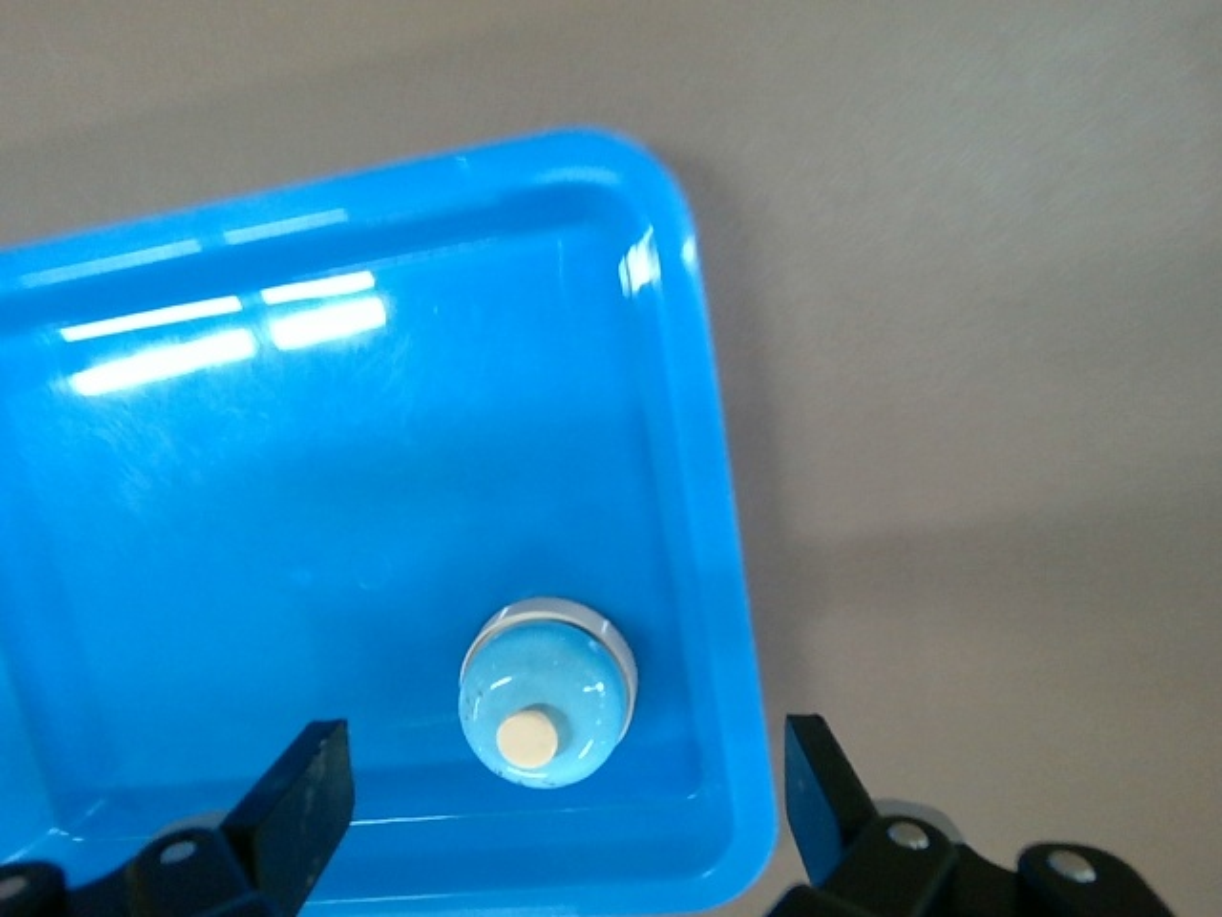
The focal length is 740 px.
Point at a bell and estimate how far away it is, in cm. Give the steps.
Location: (554, 669)
Edges: (547, 598), (547, 788)
Size in pixels = 788 − 598 = 190 px
Real size ≈ 6.2 cm
Distance from the camera = focal length × real size / size in pixels = 740 × 6.2 / 190 = 24.1 cm
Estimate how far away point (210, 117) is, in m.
0.254
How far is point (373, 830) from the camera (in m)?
0.296
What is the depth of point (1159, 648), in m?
0.253
